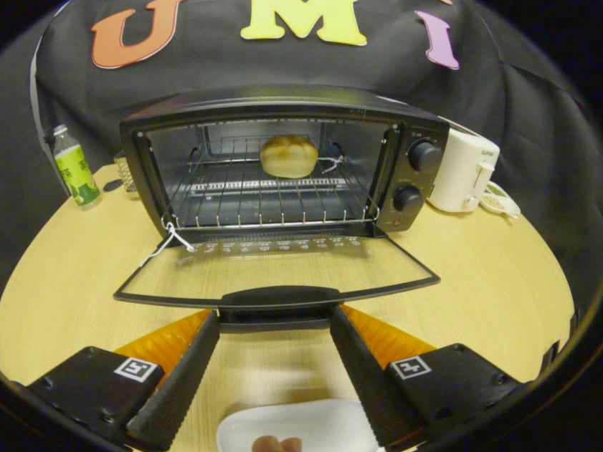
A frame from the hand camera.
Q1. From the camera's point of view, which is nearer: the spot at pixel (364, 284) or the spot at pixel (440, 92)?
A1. spot at pixel (364, 284)

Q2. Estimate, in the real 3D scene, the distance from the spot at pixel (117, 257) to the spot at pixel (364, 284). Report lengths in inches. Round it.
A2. 13

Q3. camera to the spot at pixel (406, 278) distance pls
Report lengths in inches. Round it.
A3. 10

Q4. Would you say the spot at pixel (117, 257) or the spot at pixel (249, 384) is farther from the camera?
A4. spot at pixel (117, 257)

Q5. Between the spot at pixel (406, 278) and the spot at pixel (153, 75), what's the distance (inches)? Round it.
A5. 29

